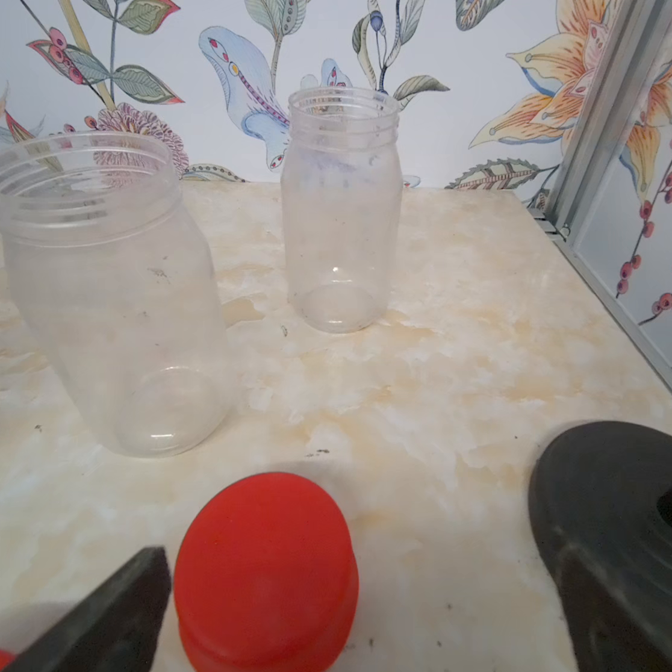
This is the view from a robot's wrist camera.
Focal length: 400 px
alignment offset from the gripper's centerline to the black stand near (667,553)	13.2 centimetres to the right and 6.6 centimetres down
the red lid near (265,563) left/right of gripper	Left
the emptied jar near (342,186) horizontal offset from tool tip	1.3 centimetres to the left
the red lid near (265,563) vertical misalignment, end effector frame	4.6 centimetres down
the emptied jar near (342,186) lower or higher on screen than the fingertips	Higher
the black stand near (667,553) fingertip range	15.8 centimetres
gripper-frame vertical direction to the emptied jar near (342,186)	Up
